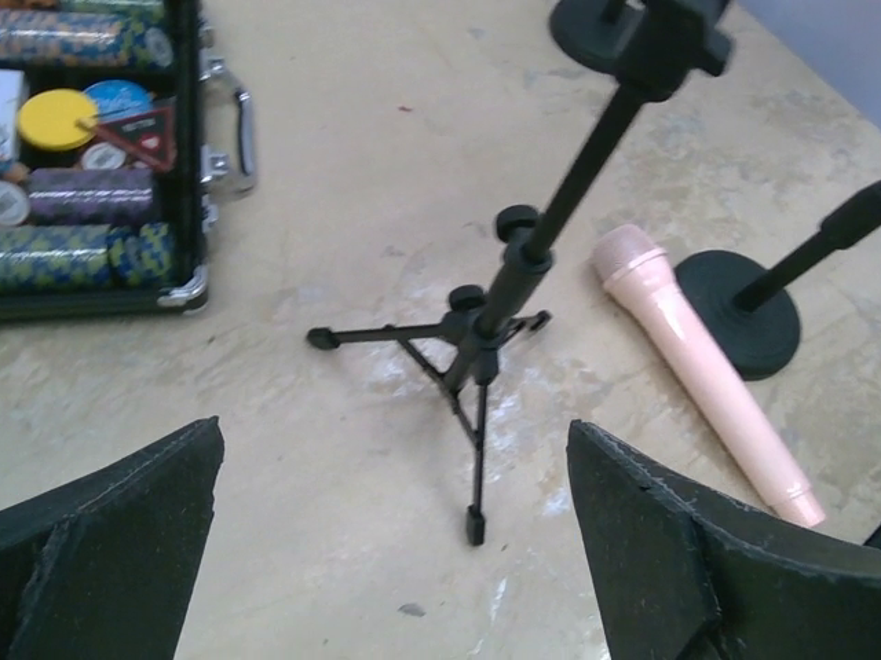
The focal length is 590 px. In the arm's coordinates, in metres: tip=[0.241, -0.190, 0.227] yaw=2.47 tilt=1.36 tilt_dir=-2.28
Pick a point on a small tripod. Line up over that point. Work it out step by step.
Small tripod: pixel (673, 44)
Spot straight below the gripper: (343, 561)
Offset right in the image ≈ 0.056 m
Offset up in the image ≈ 0.079 m
Image right, in the arm's axes = (cos(yaw), sin(yaw)) = (cos(2.47), sin(2.47)) = (-0.783, 0.622)
Image up, in the arm's axes = (-sin(yaw), cos(yaw)) = (-0.622, -0.783)
Move = offset right × image right + offset up × image up = 0.056 × (-0.783, 0.622) + 0.079 × (-0.622, -0.783) = (-0.093, -0.027) m
Target = tip + move = (0.241, -0.190) + (-0.093, -0.027) = (0.148, -0.217) m
Length of the move = √((-0.093)² + (-0.027)²) = 0.097 m
Already lined up (within 0.02 m)? 0.097 ≥ 0.02, so no
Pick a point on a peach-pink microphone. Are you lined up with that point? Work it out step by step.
Peach-pink microphone: pixel (629, 257)
Spot straight below the gripper: (343, 561)
Offset right in the image ≈ 0.184 m
Offset up in the image ≈ 0.200 m
Image right, in the arm's axes = (cos(yaw), sin(yaw)) = (cos(2.47), sin(2.47)) = (-0.783, 0.622)
Image up, in the arm's axes = (-sin(yaw), cos(yaw)) = (-0.622, -0.783)
Move = offset right × image right + offset up × image up = 0.184 × (-0.783, 0.622) + 0.200 × (-0.622, -0.783) = (-0.268, -0.042) m
Target = tip + move = (0.241, -0.190) + (-0.268, -0.042) = (-0.027, -0.232) m
Length of the move = √((-0.268)² + (-0.042)²) = 0.271 m
Lined up (within 0.02 m)? 0.271 ≥ 0.02, so no
